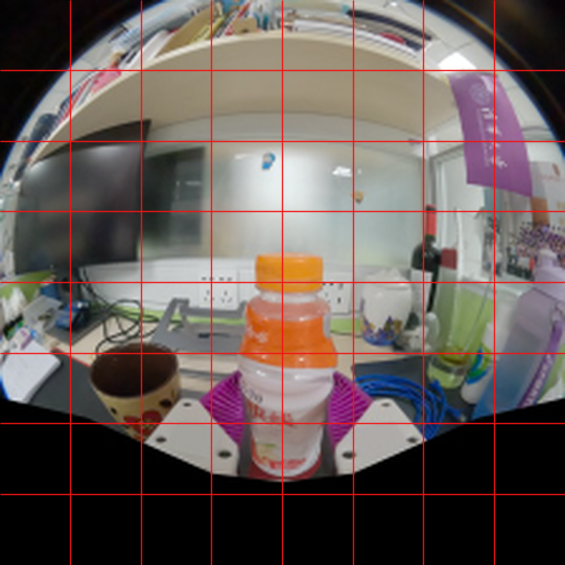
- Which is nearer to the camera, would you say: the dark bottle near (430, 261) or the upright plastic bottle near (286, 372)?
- the upright plastic bottle
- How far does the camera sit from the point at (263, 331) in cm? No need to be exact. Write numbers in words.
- ten centimetres
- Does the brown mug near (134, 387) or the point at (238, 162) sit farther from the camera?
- the point at (238, 162)
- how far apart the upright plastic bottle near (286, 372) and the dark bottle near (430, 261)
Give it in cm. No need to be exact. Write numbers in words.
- forty centimetres
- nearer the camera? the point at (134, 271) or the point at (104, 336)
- the point at (104, 336)
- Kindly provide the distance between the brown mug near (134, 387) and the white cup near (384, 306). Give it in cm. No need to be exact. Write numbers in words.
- thirty-eight centimetres
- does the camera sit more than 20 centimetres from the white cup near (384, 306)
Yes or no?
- yes
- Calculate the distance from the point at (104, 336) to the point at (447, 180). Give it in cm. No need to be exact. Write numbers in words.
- eighty-four centimetres
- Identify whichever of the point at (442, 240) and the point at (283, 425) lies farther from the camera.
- the point at (442, 240)
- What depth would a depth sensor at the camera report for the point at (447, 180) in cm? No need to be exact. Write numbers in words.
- thirty-six centimetres
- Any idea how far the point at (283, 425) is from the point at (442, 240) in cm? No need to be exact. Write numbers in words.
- fifty-one centimetres
